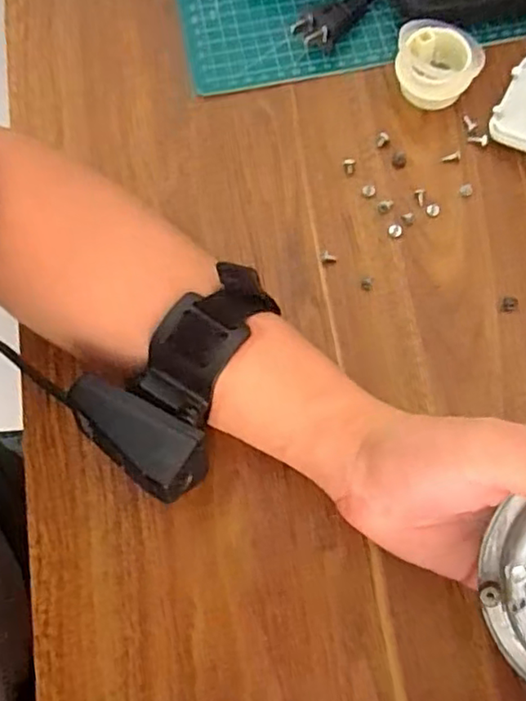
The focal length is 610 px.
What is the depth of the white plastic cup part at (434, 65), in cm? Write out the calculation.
Edges: (436, 21), (436, 111)
Real size ~ 5.6 cm
Apparent size = 111 - 21 = 90 px
Distance from the camera = focal length * real size / apparent size = 610 * 5.6 / 90 = 38.0 cm
